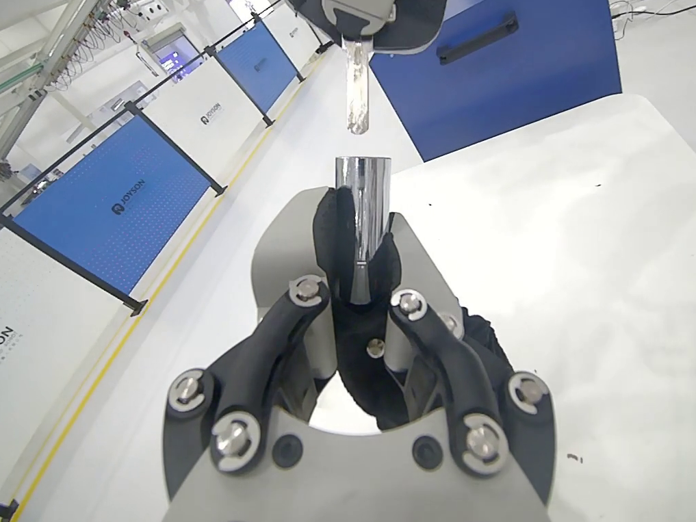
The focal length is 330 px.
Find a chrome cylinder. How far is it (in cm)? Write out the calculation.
Pixel: (361, 178)
Edges: (363, 157), (363, 303)
Size in the image = 303 - 157 = 146 px
True size ≈ 4.8 cm
Depth = focal length × true size / size in the image = 330 × 4.8 / 146 = 10.8 cm
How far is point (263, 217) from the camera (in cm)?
251.1
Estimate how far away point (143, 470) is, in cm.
137.0
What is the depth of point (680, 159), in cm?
38.6
